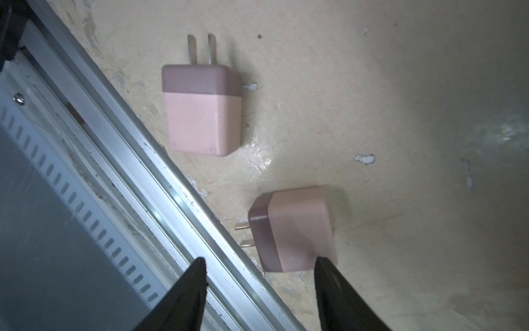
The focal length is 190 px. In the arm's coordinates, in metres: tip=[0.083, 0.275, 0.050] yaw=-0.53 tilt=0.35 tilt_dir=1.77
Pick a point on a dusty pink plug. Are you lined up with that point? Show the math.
Dusty pink plug: at (202, 88)
Going straight down, the gripper lands at: (269, 249)
Error right in the picture ≈ -0.036 m
Error up in the picture ≈ 0.085 m
Picture right, in the arm's axes = (cos(yaw), sin(yaw)) = (cos(-0.53), sin(-0.53)) = (0.863, -0.506)
Picture up, in the arm's axes = (-sin(yaw), cos(yaw)) = (0.506, 0.863)
Move = error right × picture right + error up × picture up = -0.036 × (0.863, -0.506) + 0.085 × (0.506, 0.863) = (0.012, 0.092) m
Goal = tip + move = (0.083, 0.275) + (0.012, 0.092) = (0.095, 0.367) m
Length of the move = √(0.012² + 0.092²) = 0.093 m
Lined up (within 0.02 m)? 0.093 ≥ 0.02, so no
